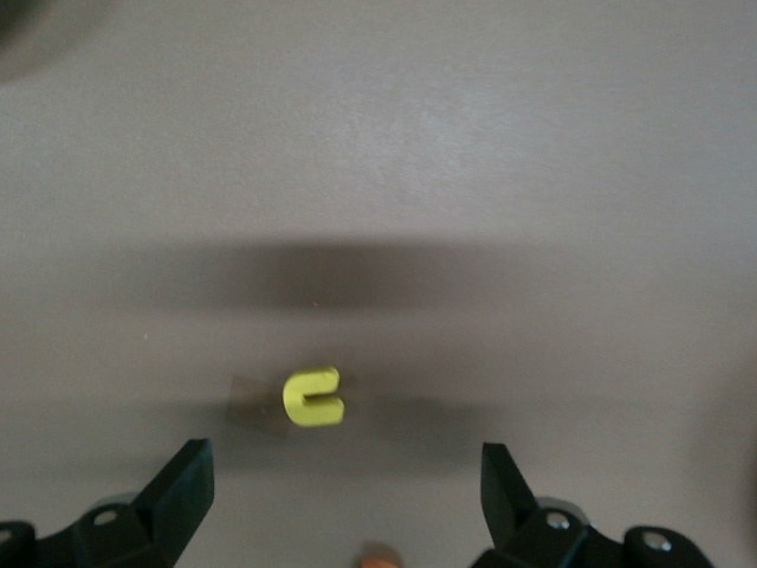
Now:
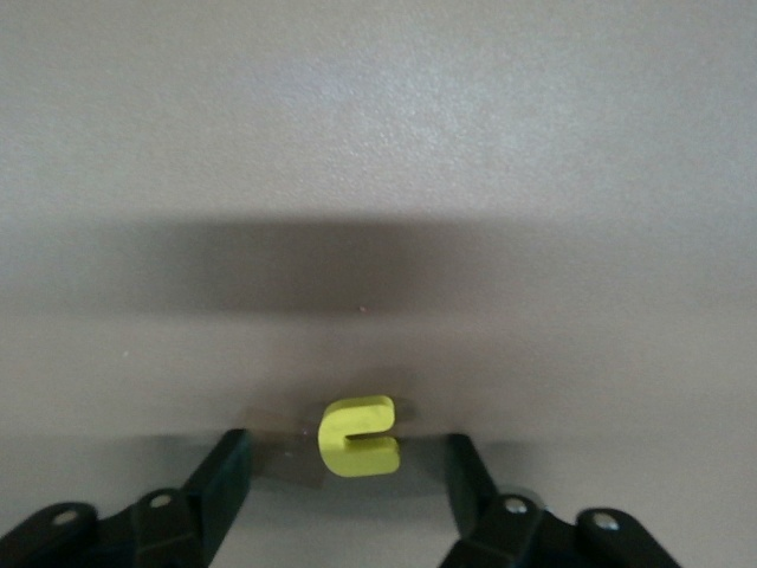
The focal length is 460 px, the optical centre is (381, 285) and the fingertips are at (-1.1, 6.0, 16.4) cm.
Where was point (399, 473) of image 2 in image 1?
[344, 425]
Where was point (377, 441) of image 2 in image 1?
[326, 399]
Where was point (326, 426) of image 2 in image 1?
[289, 387]
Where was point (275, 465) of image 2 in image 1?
[253, 419]
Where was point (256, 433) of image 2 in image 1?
[235, 394]
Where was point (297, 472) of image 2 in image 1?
[270, 424]
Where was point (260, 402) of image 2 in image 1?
[240, 372]
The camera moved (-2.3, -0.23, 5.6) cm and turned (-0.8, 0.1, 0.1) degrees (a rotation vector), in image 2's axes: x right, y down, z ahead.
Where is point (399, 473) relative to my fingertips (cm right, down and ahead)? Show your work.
Match in image 1: (344, 425)
Lens distortion: small
Without the rotation = (344, 425) rotated by (0.8, -0.1, -0.1) degrees = (344, 418)
Shift in x = 344 − 399 = -55 px
Pixels from centre = 344 − 381 = -37 px
Depth = (focal length × move right − pixels from centre × move ahead) / shift = (460 × (-2.3) − (-37) × 5.6) / (-55) = (-1058 − (-207.2)) / (-55) = -850.8 / (-55) = 15.5 cm
Right of the camera = (x − centre x) × depth / focal length = (399 − 381) × 15.5 / 460 = 0.6 cm
Down from the camera = (y − centre y) × depth / focal length = (473 − 285) × 15.5 / 460 = 6.3 cm
Offset = (right, down, depth) − fingertips = (0.6, 6.3, 15.5) − (-1.1, 6.0, 16.4) = (1.7, 0.3, -0.9) cm
Between the fingers? yes
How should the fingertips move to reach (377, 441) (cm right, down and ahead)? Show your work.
Match in image 1: (326, 399)
Lens distortion: small
Without the rotation = (326, 399) rotated by (0.8, -0.1, -0.1) degrees = (326, 392)
Shift in x = 326 − 377 = -51 px
Pixels from centre = 326 − 381 = -55 px
Depth = (focal length × move right − pixels from centre × move ahead) / shift = (460 × (-2.3) − (-55) × 5.6) / (-51) = (-1058 − (-308)) / (-51) = -750 / (-51) = 14.7 cm
Right of the camera = (x − centre x) × depth / focal length = (377 − 381) × 14.7 / 460 = -0.1 cm
Down from the camera = (y − centre y) × depth / focal length = (441 − 285) × 14.7 / 460 = 5.0 cm
Offset = (right, down, depth) − fingertips = (-0.1, 5.0, 14.7) − (-1.1, 6.0, 16.4) = (1.0, -1.0, -1.7) cm
Between the fingers? maybe
